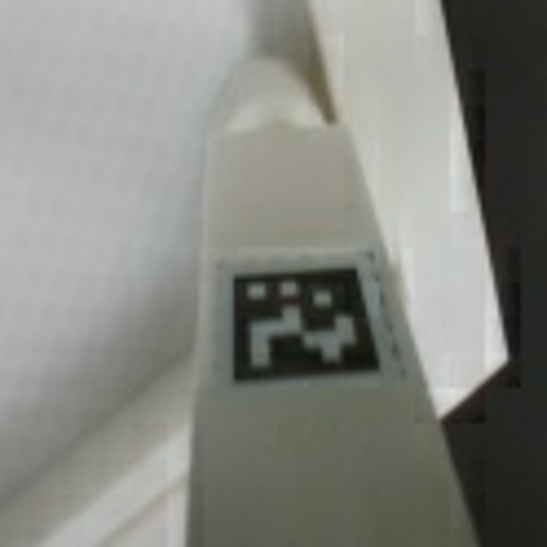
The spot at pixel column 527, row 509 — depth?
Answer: Roughly 0.219 metres from the viewpoint.
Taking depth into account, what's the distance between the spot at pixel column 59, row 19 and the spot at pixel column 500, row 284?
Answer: Around 0.128 metres.
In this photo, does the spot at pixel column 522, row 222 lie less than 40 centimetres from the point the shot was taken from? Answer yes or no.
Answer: yes
